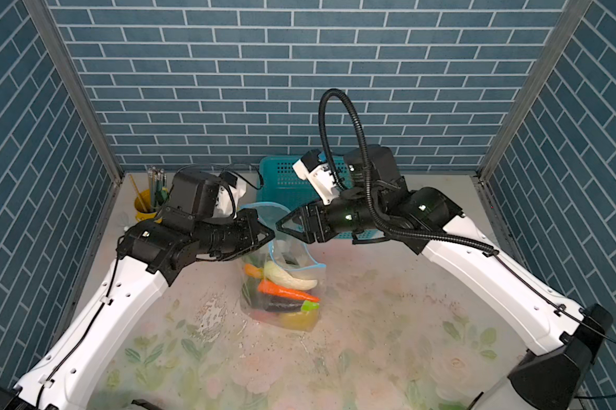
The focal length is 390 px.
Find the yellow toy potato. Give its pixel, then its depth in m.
(305, 320), 0.885 m
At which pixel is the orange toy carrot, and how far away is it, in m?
(273, 289), 0.872 m
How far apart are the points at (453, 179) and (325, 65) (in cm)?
57.9
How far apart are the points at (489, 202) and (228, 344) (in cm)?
91.4
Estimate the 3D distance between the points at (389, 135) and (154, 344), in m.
0.85
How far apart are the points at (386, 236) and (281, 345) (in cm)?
47.6
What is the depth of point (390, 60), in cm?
96.9
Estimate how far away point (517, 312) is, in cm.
45.4
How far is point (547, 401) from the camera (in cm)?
47.6
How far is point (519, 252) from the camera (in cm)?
110.7
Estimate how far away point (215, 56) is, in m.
0.96
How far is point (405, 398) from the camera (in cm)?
81.3
